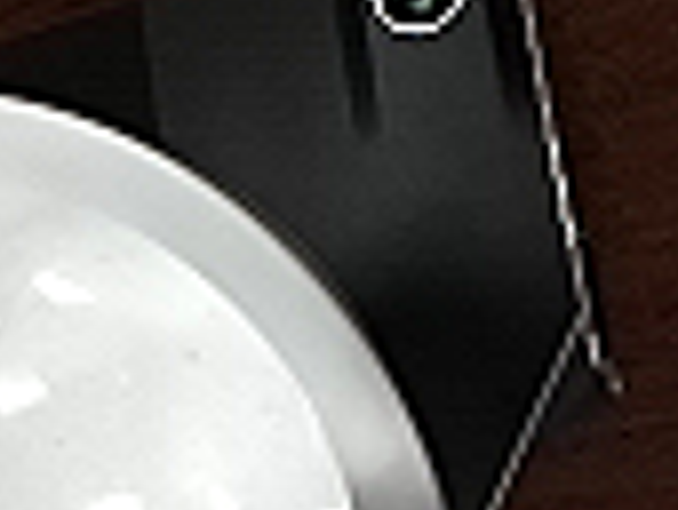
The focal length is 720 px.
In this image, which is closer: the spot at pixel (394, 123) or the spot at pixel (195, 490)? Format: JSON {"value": "spot at pixel (195, 490)"}
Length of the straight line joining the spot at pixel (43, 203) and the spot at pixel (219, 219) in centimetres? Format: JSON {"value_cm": 4.1}
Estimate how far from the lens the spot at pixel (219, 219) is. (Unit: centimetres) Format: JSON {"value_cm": 14.2}
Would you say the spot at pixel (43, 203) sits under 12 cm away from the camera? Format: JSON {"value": false}
